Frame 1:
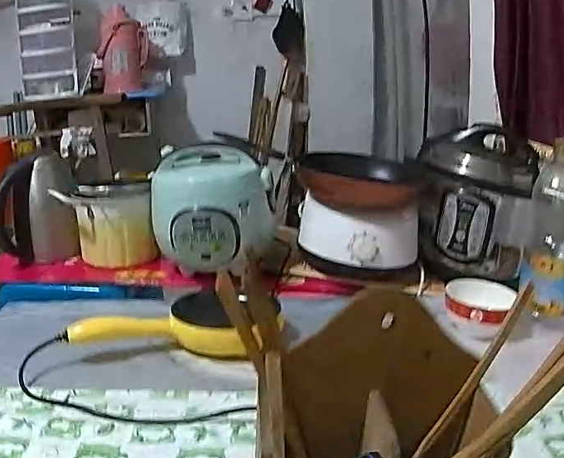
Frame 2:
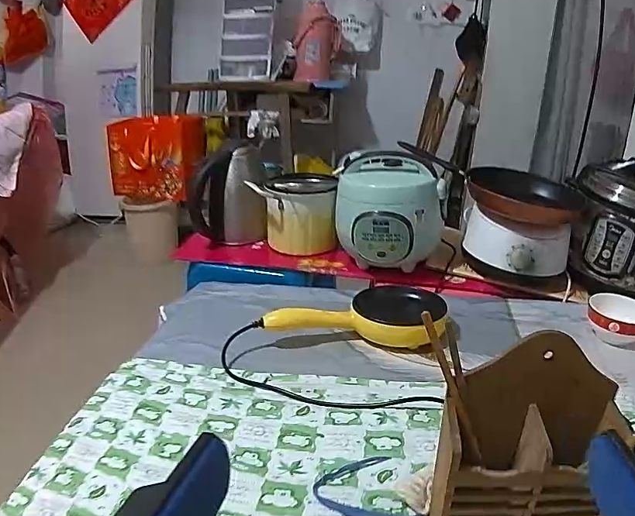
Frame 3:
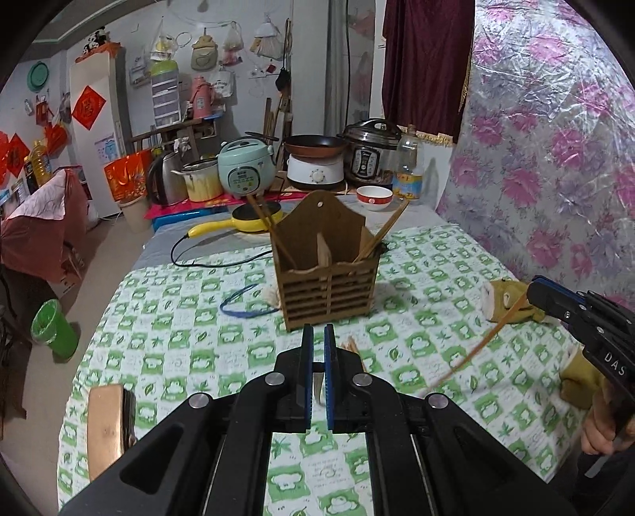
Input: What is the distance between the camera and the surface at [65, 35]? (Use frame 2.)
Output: Approx. 81 inches.
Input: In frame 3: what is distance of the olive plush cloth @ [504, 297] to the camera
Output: Approx. 14 inches.
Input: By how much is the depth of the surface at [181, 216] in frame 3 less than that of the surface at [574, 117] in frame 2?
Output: 50 inches.
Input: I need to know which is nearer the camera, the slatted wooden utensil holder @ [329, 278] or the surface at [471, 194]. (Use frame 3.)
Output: The slatted wooden utensil holder @ [329, 278].
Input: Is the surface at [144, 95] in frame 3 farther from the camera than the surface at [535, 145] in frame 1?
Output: Yes.
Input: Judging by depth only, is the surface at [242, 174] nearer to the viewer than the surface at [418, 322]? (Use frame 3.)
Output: No.
